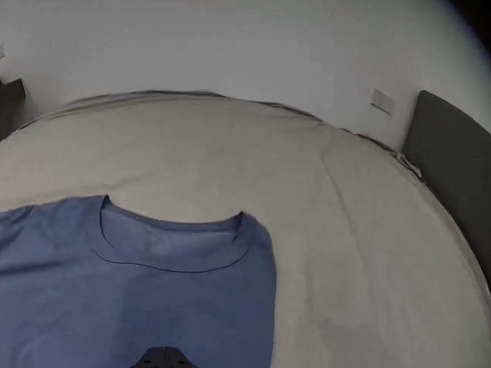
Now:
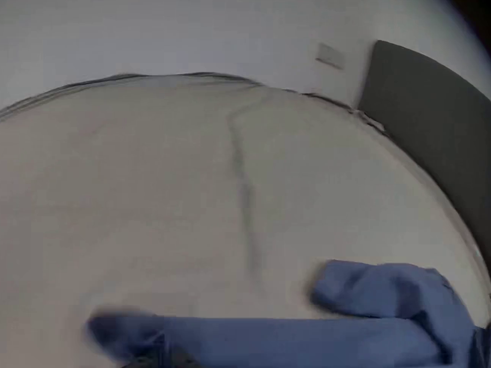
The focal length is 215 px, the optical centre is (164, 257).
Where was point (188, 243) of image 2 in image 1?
[340, 252]
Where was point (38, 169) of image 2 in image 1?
[190, 168]
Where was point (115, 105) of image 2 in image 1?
[221, 123]
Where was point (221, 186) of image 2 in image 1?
[342, 217]
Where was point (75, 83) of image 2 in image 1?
[156, 91]
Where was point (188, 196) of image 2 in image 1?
[328, 221]
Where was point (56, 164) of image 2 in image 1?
[209, 168]
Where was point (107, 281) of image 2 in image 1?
[308, 271]
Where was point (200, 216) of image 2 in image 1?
[340, 236]
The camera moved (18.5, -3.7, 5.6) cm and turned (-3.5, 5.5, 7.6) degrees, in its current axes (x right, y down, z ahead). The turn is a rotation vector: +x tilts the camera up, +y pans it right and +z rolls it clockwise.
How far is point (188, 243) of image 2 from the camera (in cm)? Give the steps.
In image 1: (340, 252)
Lens distortion: too large to triangulate
Depth ≈ 18.5 cm
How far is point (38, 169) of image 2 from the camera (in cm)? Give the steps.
In image 1: (190, 168)
Lens distortion: too large to triangulate
Depth ≈ 27.9 cm
